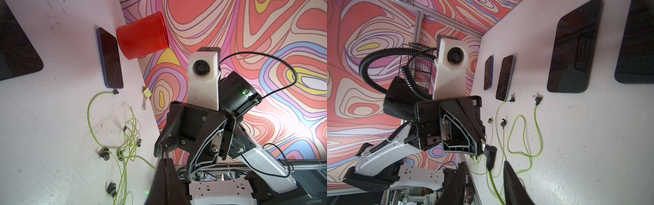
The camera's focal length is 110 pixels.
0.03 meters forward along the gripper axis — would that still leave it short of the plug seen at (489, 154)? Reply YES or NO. NO.
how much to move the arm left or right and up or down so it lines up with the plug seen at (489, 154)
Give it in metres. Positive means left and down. -0.004, -0.002
